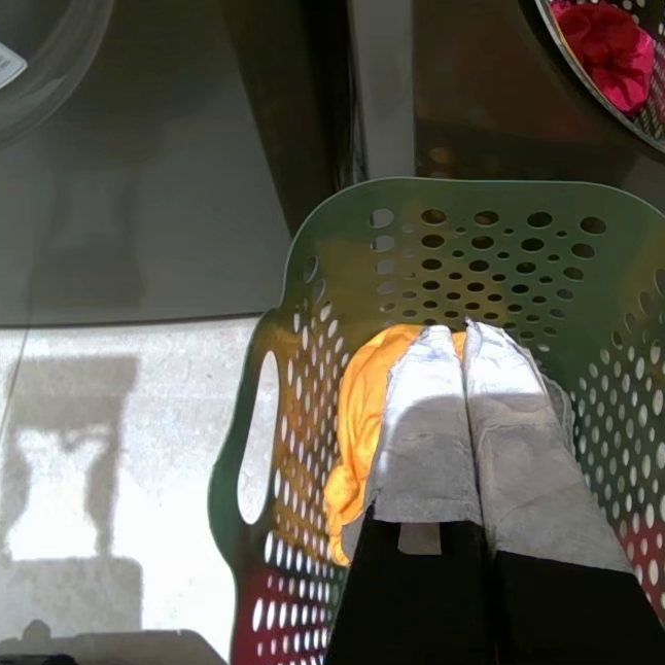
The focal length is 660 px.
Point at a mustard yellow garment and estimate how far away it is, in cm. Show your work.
Position in the image: (363, 387)
Opposite edges: (327, 528), (391, 326)
Span in pixels = √((391 − 327)² + (528 − 326)²) = 212 px
Actual span ≈ 18.9 cm
Distance from the camera = focal length × actual span / span in pixels = 660 × 18.9 / 212 = 58.8 cm
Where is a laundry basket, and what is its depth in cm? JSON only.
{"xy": [547, 258], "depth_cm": 52.3}
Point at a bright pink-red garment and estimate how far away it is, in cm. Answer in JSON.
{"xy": [610, 42], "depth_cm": 36.3}
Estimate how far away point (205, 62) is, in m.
0.43
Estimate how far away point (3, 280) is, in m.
0.65
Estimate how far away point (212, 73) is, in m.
0.44
